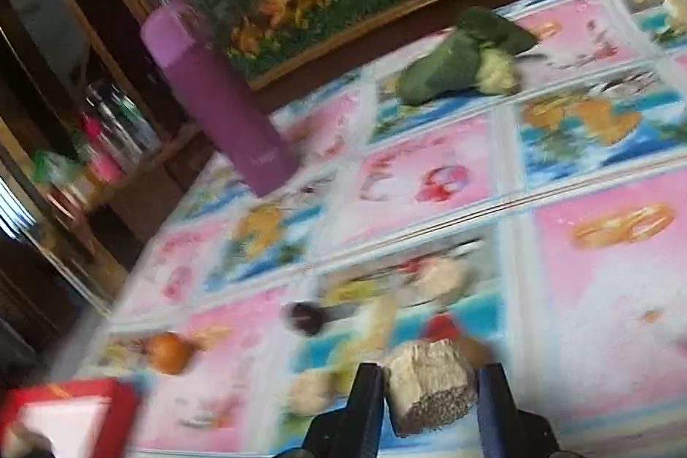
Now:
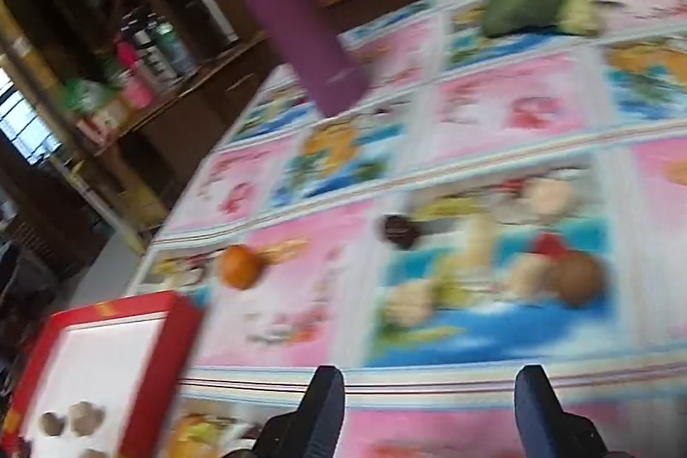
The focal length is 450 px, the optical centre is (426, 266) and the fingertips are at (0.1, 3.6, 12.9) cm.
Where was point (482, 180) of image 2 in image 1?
[387, 260]
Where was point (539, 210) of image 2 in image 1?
[433, 291]
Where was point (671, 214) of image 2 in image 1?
[571, 282]
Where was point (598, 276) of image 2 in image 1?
[488, 358]
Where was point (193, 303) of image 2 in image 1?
[131, 388]
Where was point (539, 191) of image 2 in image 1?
[433, 271]
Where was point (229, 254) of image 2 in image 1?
[163, 341]
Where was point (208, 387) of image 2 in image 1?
out of view
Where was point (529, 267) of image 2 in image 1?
[421, 352]
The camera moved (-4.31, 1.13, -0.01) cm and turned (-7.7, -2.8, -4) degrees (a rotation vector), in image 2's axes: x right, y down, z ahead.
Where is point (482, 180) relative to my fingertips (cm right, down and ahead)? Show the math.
Match in image 1: (387, 260)
Lens distortion: small
Without the rotation = (387, 260) rotated by (7.7, 2.8, 4) degrees = (411, 197)
Shift in x = 411 − 482 = -71 px
Pixels from centre = 411 − 426 = -15 px
Depth = (focal length × move right − pixels from centre × move ahead) ÷ shift = (450 × (-4.31) − (-15) × (-0.01)) ÷ (-71) = (-1939.5 − 0.15) ÷ (-71) = -1939.65 ÷ (-71) = 27.3 cm
Right of the camera = (x − centre x) × depth ÷ focal length = (482 − 426) × 27.3 ÷ 450 = 3.4 cm
Down from the camera = (y − centre y) × depth ÷ focal length = (180 − 266) × 27.3 ÷ 450 = -5.2 cm
Offset = (right, down, depth) − fingertips = (3.4, -5.2, 27.3) − (0.1, 3.6, 12.9) = (3.3, -8.8, 14.4) cm
If I closed now, would that point be between the fingertips? no
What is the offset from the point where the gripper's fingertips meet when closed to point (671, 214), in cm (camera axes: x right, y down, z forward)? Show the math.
Match in image 1: (571, 282)
Lens distortion: too large to triangulate
Estimated depth ≈ 19.5 cm
Right of the camera ≈ 11.9 cm
Down from the camera ≈ -2.5 cm
Offset = (right, down, depth) − fingertips = (11.9, -2.5, 19.5) − (0.1, 3.6, 12.9) = (11.8, -6.1, 6.6) cm
If I closed now, would that point be between the fingertips? no
